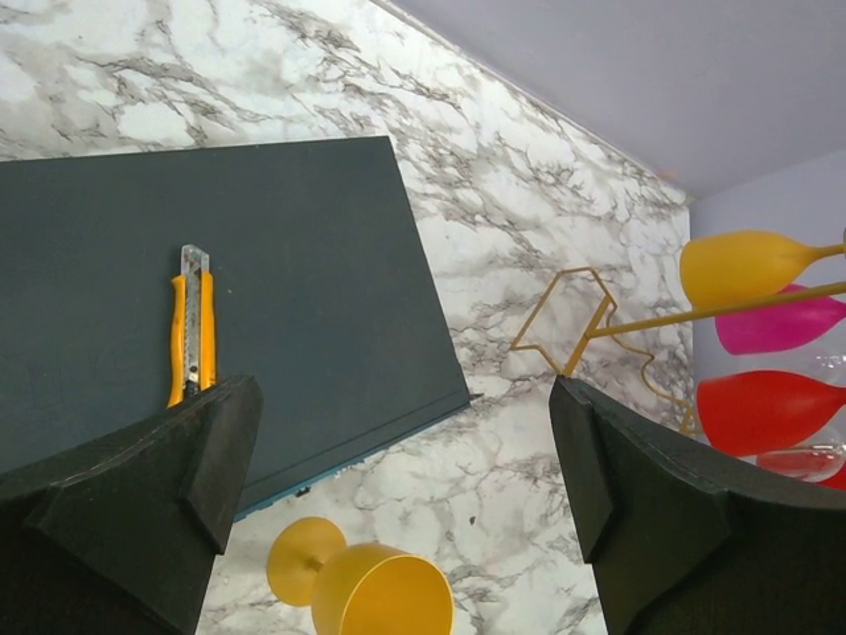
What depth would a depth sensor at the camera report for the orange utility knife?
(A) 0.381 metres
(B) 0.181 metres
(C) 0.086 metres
A
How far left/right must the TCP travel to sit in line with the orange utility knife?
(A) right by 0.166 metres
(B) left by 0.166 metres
B
